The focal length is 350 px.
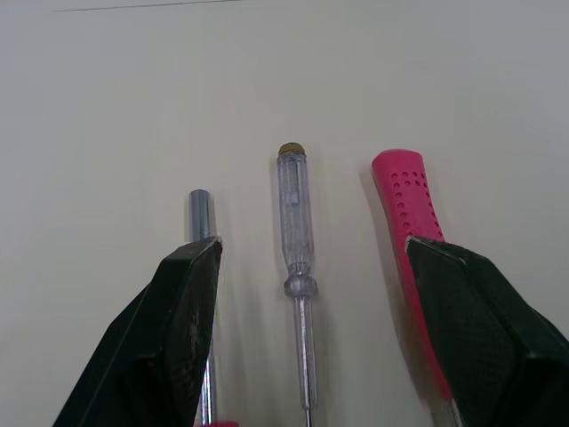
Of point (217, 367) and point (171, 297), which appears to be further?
point (217, 367)

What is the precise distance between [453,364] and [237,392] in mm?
75

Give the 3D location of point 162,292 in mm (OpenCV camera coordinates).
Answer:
(-24, 15, 69)

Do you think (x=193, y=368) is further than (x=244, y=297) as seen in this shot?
No

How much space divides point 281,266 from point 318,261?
0.015 meters

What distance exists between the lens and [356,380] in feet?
0.407

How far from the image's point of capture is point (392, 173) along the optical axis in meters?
0.156

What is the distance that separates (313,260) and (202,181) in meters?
0.064

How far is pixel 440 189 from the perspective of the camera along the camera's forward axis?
0.165 meters

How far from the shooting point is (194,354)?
74mm

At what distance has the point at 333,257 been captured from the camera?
0.146 m

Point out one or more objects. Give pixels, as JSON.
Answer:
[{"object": "clear-handled screwdriver", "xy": [295, 222]}]

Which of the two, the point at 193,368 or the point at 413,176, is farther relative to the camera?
the point at 413,176

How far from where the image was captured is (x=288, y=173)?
159 mm

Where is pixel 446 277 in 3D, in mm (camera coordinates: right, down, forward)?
(36, 14, 80)

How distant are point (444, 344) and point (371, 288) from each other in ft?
0.200

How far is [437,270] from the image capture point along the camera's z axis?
0.084m

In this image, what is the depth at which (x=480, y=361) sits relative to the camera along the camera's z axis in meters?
0.067
